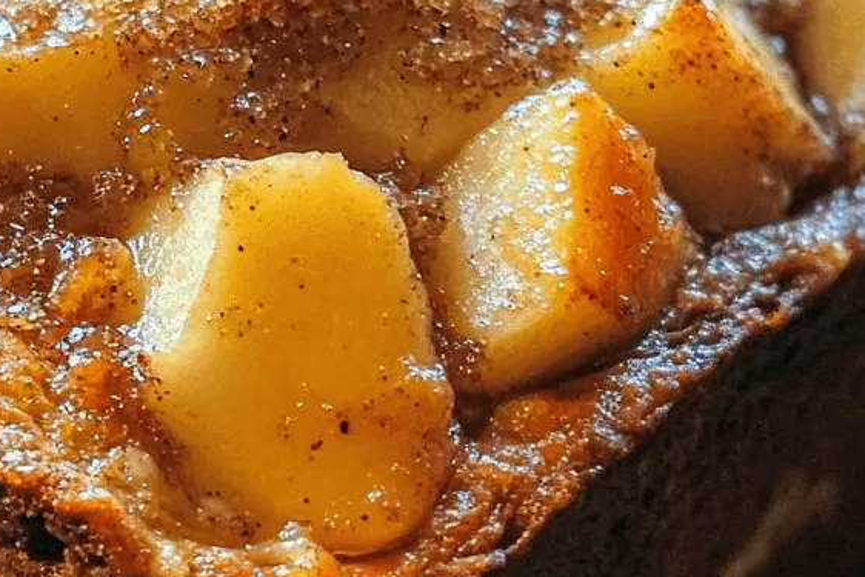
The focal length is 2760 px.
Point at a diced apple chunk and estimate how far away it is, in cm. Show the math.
Pixel: (296, 350)
Endpoints: (225, 165), (371, 550)
Span in the image = sqrt((371 - 225)^2 + (550 - 165)^2) = 412 px
Actual span: about 2.9 cm
Distance = focal length * actual span / span in the image = 2760 * 2.9 / 412 = 19.4 cm
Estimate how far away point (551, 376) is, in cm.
20.3
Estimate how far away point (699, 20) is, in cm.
21.2
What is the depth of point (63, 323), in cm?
19.8
